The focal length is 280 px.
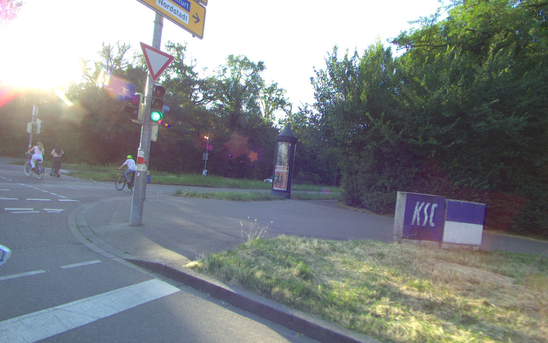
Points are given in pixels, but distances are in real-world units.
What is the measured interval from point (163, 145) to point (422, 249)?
3625 cm

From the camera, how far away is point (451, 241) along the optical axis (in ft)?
23.8

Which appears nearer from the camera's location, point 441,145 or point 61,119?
point 441,145

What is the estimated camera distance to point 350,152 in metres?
16.5

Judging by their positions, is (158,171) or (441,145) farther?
(158,171)

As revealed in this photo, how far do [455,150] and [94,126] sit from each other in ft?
121

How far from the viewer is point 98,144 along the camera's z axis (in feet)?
131

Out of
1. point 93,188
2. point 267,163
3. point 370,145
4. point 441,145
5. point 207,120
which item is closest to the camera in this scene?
point 441,145

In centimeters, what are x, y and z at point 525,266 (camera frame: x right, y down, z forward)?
(538, 180, 606)

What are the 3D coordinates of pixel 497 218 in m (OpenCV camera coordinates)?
(10.03, 1.72, 12.71)

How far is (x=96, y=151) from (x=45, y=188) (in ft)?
95.4

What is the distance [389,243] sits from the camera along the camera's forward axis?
766 centimetres

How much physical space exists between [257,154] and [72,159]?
33885 mm

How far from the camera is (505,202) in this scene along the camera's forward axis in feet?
41.1

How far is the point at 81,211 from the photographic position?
780 centimetres

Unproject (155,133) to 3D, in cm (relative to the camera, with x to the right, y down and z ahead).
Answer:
(-465, -170, 1100)

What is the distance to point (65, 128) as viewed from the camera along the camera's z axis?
3191 centimetres

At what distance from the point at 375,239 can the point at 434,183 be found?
23.7ft

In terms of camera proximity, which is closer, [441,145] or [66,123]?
[441,145]

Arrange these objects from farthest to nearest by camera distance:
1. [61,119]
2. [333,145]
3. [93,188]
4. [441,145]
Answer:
[61,119] → [333,145] → [93,188] → [441,145]

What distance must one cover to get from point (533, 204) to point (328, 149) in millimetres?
12210

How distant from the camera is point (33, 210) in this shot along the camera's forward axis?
700 cm

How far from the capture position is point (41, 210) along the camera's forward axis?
710 cm
